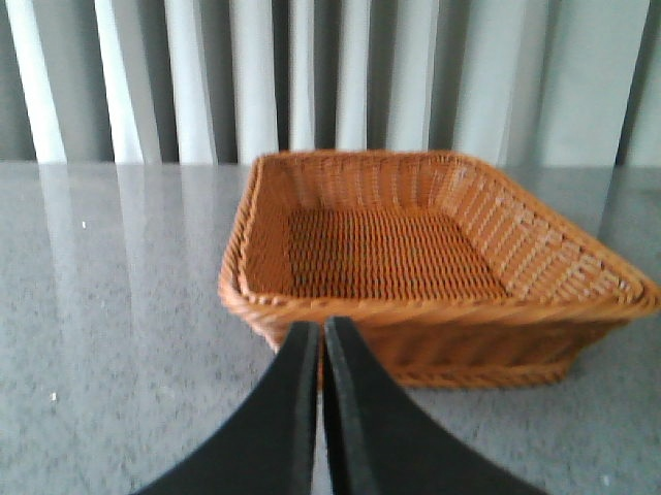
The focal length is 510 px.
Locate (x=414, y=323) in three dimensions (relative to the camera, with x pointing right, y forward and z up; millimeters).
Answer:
(44, 265, -52)

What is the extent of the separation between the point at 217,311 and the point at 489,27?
565 millimetres

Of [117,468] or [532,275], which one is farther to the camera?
[532,275]

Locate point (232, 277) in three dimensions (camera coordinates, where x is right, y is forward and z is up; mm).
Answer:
(-57, 292, -31)

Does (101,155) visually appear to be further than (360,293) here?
Yes

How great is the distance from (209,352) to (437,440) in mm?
288

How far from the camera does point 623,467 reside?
256 mm

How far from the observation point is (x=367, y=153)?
0.551m

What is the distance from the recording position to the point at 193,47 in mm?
693

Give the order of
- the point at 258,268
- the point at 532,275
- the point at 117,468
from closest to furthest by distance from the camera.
the point at 117,468, the point at 258,268, the point at 532,275

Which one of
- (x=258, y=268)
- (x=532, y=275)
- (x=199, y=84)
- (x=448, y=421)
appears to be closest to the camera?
(x=448, y=421)

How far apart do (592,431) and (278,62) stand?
0.611 metres

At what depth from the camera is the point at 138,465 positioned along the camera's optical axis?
25.0cm

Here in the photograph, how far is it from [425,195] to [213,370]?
32.1 cm

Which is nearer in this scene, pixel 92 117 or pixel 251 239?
pixel 251 239

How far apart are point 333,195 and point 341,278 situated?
0.514ft

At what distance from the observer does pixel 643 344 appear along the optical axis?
1.168ft

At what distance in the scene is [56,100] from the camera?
70.3 centimetres

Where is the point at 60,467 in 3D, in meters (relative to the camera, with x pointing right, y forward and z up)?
(-0.132, 0.248, -0.119)

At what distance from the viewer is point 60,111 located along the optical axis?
28.06 inches

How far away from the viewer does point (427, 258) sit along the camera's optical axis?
17.77 inches

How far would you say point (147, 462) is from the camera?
9.94 inches

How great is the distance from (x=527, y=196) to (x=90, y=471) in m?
0.365
